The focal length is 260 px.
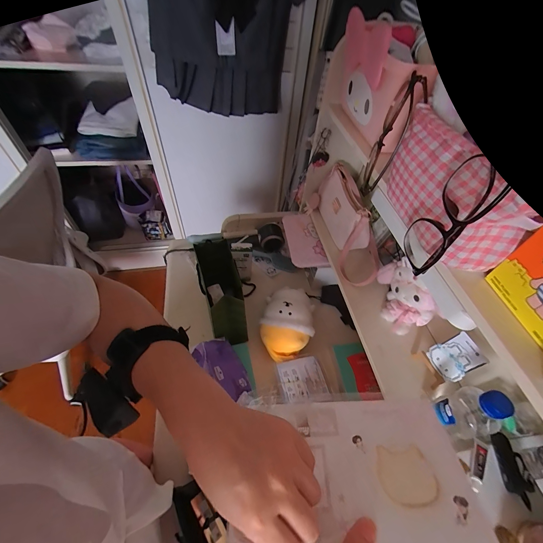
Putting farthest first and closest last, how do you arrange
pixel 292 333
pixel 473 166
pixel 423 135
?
1. pixel 292 333
2. pixel 423 135
3. pixel 473 166

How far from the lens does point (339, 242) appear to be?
0.647 meters

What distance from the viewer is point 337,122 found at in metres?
0.578

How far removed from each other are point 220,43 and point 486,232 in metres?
1.029

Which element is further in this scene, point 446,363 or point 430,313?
point 430,313

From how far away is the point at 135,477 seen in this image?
1.210 feet

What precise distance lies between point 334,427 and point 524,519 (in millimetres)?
287

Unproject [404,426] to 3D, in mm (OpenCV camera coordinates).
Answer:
(136, 158, 269)

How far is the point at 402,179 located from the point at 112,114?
1.268 m

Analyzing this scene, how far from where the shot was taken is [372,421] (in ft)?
0.909

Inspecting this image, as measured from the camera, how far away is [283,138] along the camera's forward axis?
1259mm

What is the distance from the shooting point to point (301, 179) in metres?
0.759

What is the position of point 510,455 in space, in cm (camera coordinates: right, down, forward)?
(32.7, 25.1, 36.1)

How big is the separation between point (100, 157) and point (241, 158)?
0.709 m

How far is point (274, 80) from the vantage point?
1.015 meters

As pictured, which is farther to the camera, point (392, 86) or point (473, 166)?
point (392, 86)

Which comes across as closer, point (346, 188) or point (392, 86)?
point (392, 86)

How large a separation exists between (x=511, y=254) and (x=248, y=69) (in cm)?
104.0

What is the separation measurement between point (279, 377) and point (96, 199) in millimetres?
1397

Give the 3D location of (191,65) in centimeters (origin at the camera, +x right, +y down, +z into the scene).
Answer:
(-27.8, -71.1, 91.2)

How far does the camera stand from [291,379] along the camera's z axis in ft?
1.844

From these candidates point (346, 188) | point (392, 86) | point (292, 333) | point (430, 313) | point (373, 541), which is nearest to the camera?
point (373, 541)

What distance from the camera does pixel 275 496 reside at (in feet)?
0.586
